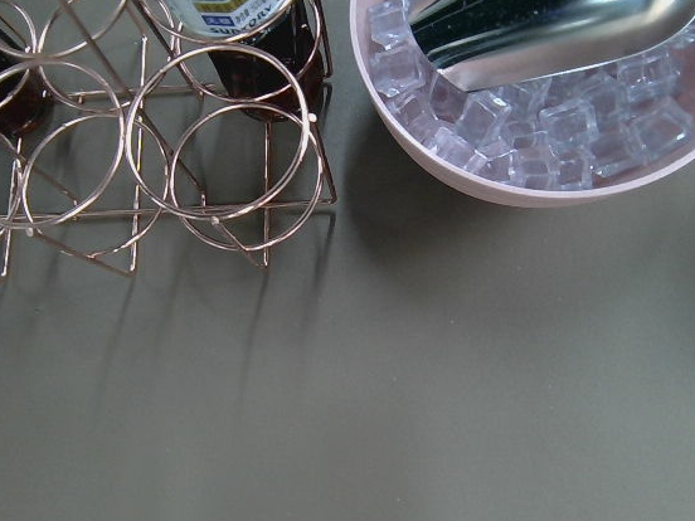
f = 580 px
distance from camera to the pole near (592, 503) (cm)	Not in this picture
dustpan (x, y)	Dustpan not visible
